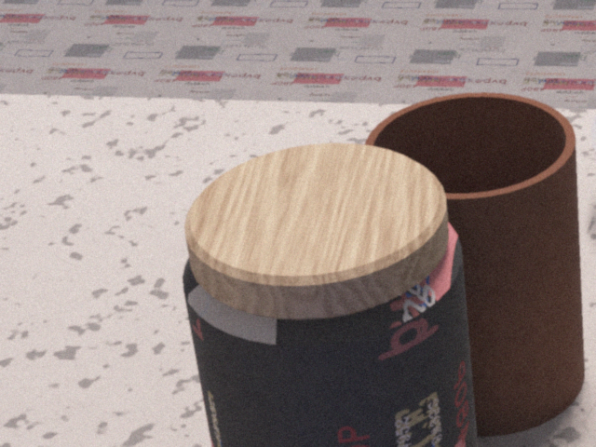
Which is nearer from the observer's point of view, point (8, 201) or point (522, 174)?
point (522, 174)

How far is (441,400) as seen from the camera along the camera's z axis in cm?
52.8

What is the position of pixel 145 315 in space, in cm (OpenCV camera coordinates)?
(-5.9, 3.5, 69.1)

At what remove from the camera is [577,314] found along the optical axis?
0.603m

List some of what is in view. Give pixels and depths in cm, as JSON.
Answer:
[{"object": "jar", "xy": [329, 303], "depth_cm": 49.7}]

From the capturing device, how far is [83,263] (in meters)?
0.728

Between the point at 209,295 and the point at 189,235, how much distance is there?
1.9 centimetres

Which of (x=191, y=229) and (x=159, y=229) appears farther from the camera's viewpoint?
(x=159, y=229)

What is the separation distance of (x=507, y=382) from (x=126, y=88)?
1951 mm

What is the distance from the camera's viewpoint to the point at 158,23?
267.1 centimetres

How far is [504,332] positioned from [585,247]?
12.4 centimetres

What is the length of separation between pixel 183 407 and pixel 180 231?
11.9cm

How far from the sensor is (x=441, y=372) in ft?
1.719

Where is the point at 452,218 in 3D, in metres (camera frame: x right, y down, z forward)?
(0.048, -0.002, 0.560)

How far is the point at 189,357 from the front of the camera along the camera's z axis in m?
0.664

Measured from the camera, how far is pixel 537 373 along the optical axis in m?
0.595

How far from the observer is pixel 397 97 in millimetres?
2388

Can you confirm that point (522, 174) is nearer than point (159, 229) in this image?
Yes
